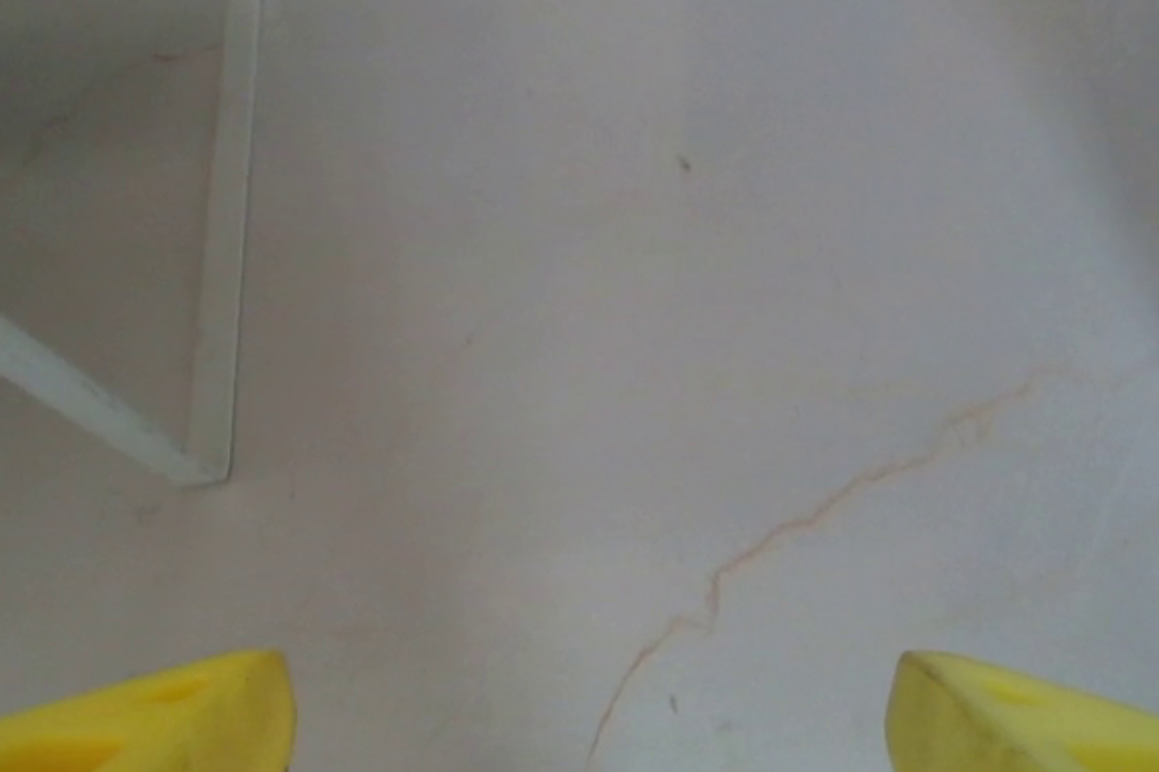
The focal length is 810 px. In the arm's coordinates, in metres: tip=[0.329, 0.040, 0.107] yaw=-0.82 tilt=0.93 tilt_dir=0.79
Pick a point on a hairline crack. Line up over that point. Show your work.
Hairline crack: at (790, 524)
Spot straight below the gripper: (609, 744)
Gap right in the picture ≈ 0.044 m
Gap up in the picture ≈ 0.050 m
Picture right, in the arm's axes = (cos(yaw), sin(yaw)) = (cos(-0.82), sin(-0.82)) = (0.682, -0.731)
Picture up, in the arm's axes = (-sin(yaw), cos(yaw)) = (0.731, 0.682)
Move = gap right × picture right + gap up × picture up = 0.044 × (0.682, -0.731) + 0.050 × (0.731, 0.682) = (0.067, 0.002) m
Goal = tip + move = (0.329, 0.040) + (0.067, 0.002) = (0.396, 0.042) m
Distance to move = √(0.067² + 0.002²) = 0.067 m
Lined up before the move (within 0.02 m)? 0.067 ≥ 0.02, so no
